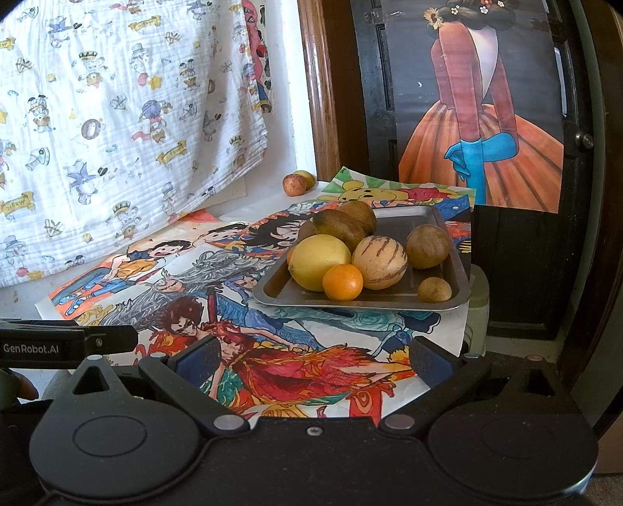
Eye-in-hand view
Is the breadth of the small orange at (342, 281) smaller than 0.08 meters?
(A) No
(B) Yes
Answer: (B) Yes
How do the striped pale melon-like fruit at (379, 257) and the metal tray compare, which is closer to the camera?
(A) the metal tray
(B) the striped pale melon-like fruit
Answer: (B) the striped pale melon-like fruit
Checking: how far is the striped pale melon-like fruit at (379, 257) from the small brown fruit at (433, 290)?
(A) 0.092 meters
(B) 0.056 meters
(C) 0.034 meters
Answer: (B) 0.056 meters
